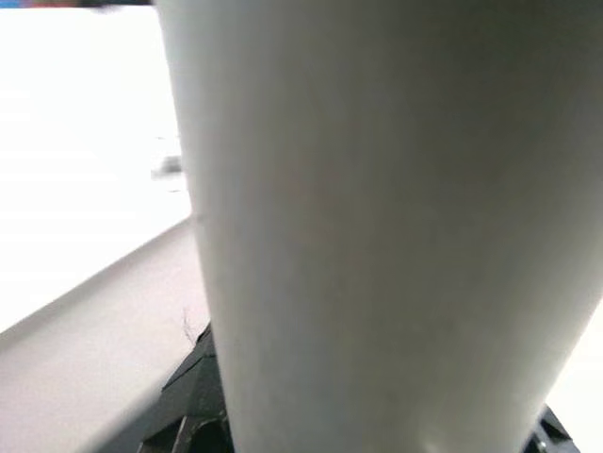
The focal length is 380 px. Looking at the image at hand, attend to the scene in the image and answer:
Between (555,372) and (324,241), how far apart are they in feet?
0.151

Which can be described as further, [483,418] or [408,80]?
[483,418]

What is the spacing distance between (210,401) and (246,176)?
0.138 ft

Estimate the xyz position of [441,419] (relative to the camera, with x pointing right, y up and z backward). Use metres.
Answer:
(0.022, -0.031, -0.060)

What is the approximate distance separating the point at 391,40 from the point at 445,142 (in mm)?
12

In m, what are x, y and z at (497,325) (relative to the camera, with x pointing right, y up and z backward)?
(0.026, -0.014, -0.051)

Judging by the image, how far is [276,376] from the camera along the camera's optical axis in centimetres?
6.1

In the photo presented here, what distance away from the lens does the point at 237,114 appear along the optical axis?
46 millimetres

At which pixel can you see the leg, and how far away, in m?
(377, 236), 0.046 m

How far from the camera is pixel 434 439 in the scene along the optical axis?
63mm

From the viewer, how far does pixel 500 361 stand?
55mm

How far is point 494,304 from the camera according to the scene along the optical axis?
50 millimetres

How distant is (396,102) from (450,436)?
54 millimetres

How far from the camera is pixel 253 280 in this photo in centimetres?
5.5

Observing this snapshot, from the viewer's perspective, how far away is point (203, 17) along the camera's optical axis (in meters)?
0.043

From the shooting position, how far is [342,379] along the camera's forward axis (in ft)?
0.191
